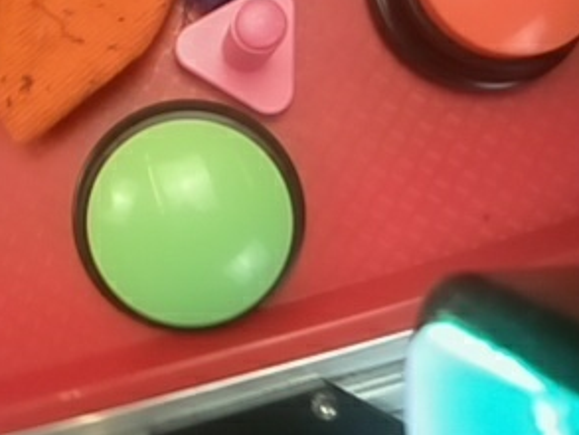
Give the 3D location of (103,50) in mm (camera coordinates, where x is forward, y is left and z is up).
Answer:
(223, 65, 59)

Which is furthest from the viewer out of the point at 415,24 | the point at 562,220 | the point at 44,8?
the point at 562,220

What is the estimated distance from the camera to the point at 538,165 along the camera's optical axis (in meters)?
0.276

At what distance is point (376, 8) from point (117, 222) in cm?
12.7

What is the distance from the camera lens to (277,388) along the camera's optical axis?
10.15 inches

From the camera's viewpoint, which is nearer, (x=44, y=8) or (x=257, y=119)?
(x=44, y=8)

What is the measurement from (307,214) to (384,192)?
32 mm

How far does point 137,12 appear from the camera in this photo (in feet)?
0.754

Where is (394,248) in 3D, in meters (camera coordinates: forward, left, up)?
(0.268, -0.041, -0.012)

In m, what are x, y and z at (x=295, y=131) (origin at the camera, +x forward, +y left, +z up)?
(0.259, -0.003, 0.033)

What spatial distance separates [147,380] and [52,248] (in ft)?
0.208

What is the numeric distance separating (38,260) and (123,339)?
46 mm

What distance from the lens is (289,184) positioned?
235mm

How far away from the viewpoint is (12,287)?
24.9cm

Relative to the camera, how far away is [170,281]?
22.7 centimetres

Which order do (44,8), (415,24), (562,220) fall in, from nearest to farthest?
(44,8) < (415,24) < (562,220)

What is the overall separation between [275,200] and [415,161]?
6.8 cm

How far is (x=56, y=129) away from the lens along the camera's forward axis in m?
0.247

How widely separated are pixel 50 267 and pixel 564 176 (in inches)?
8.18

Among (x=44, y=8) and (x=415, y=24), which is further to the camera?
(x=415, y=24)

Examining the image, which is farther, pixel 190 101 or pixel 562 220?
pixel 562 220

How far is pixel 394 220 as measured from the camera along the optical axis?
0.878 feet

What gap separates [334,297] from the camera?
10.38 inches
